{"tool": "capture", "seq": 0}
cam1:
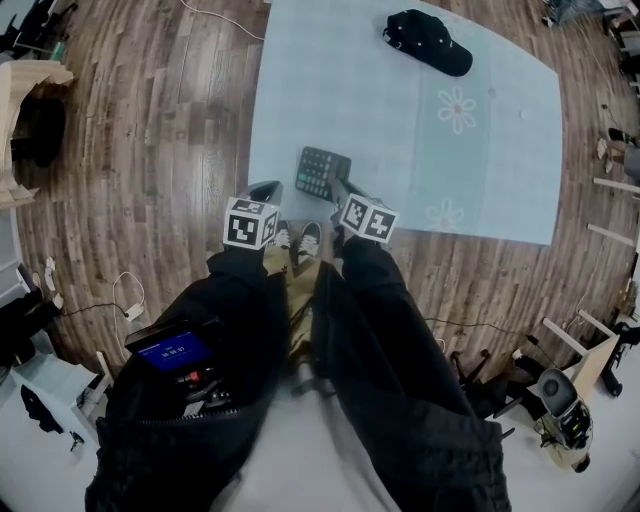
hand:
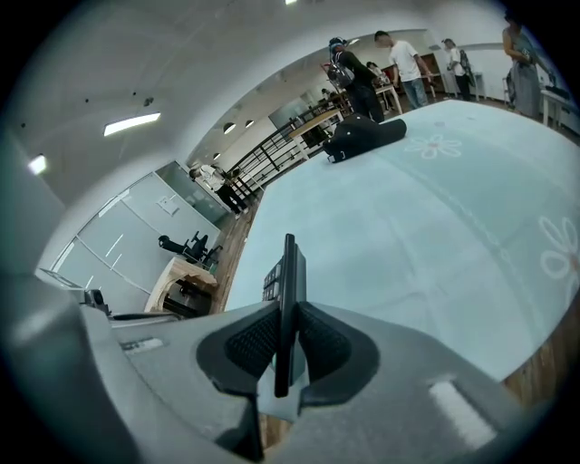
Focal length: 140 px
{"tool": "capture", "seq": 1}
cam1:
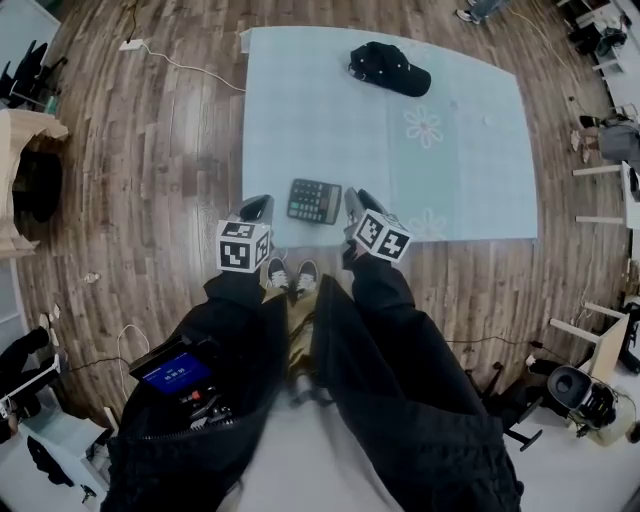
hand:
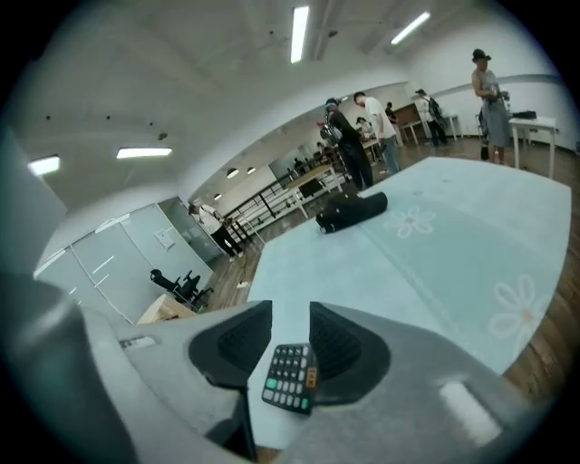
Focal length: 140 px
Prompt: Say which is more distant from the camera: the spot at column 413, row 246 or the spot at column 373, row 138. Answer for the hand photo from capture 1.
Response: The spot at column 373, row 138

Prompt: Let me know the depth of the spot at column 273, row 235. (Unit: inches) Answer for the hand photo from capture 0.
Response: 13.8in

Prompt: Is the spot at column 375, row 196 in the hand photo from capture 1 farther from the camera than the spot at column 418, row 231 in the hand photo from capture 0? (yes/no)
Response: Yes

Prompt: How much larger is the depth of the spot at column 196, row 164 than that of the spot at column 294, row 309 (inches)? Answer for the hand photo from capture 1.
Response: 109.1in

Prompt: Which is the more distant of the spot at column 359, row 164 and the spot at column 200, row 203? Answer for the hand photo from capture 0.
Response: The spot at column 200, row 203

